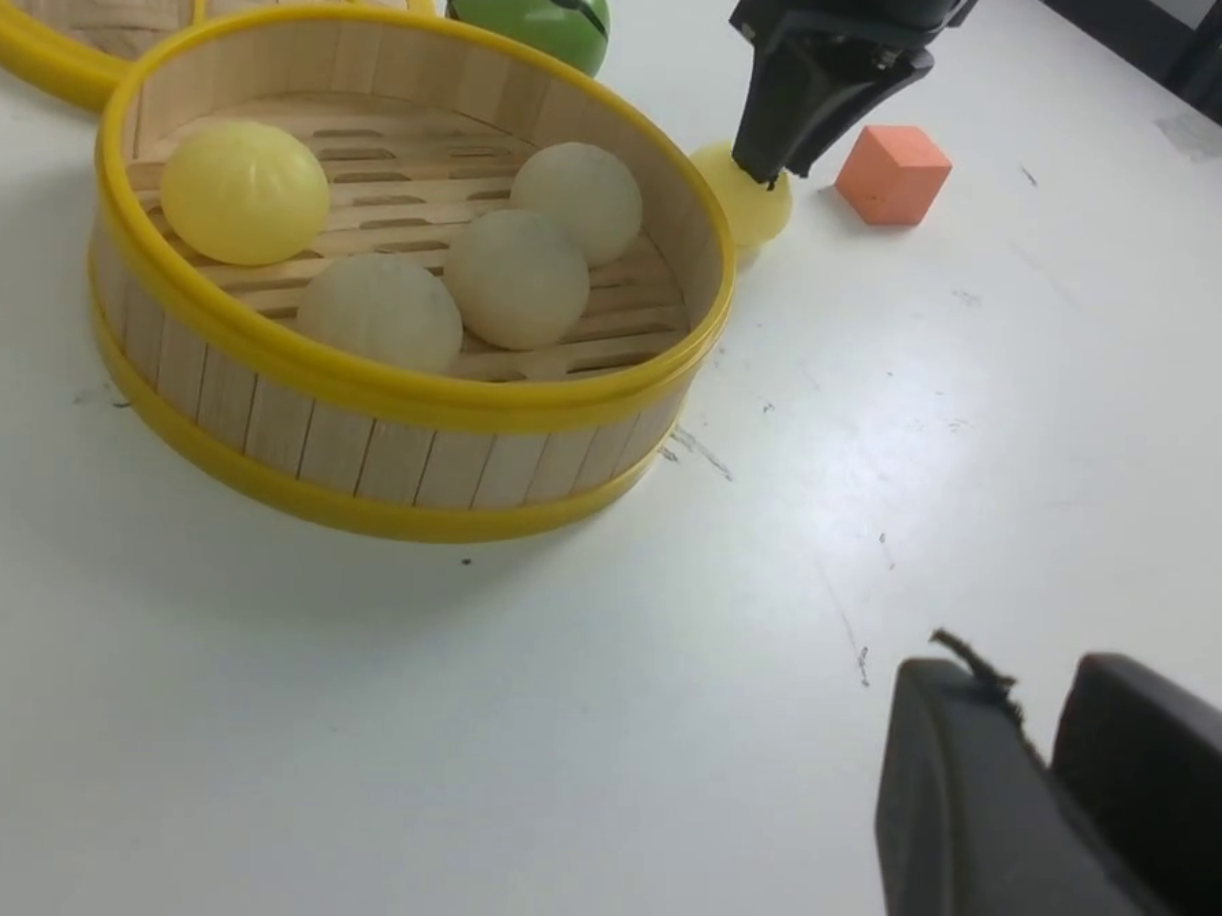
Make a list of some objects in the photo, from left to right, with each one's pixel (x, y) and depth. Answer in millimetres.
1. yellow bun: [239, 193]; 400 mm
2. bamboo steamer basket: [418, 126]; 512 mm

